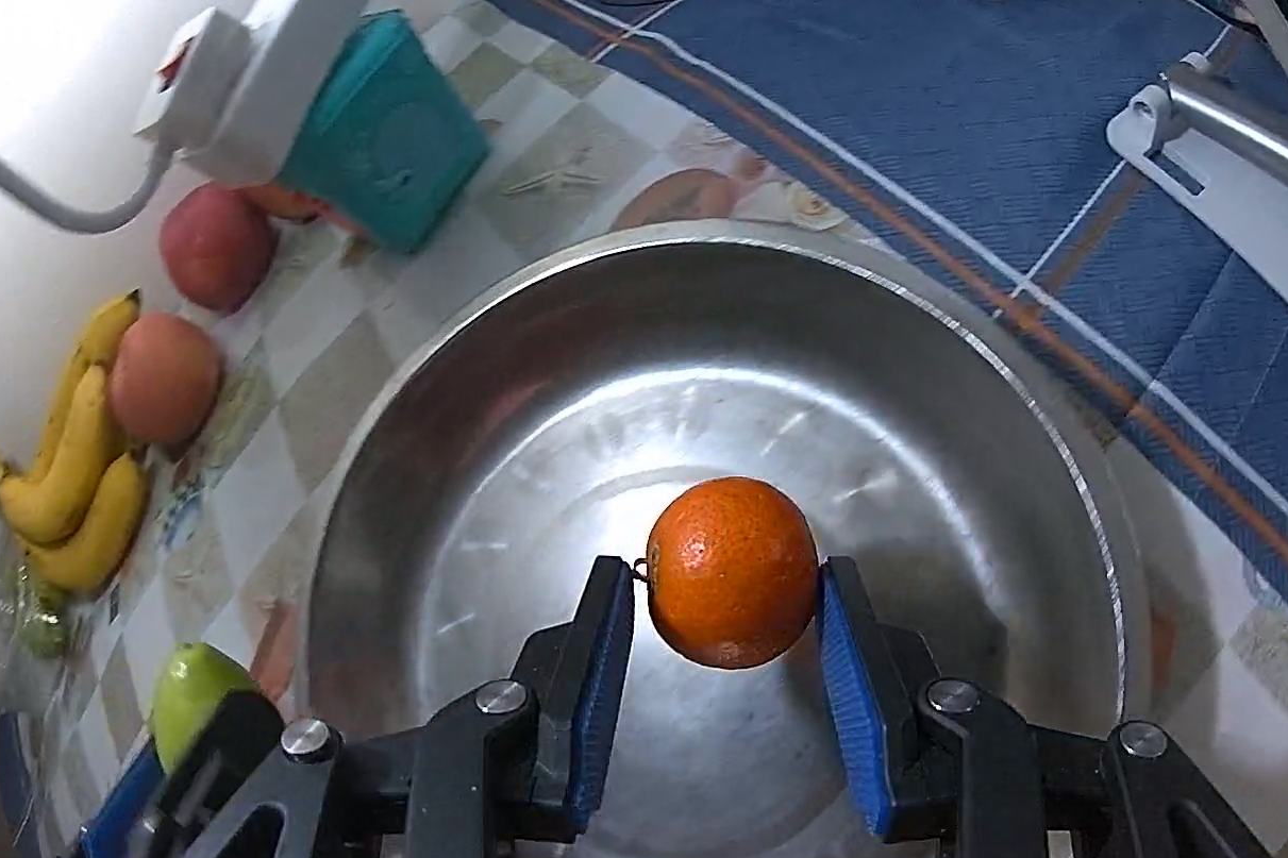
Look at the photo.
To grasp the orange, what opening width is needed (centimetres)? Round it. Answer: Roughly 3 cm.
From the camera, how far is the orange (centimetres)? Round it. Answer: Roughly 11 cm.
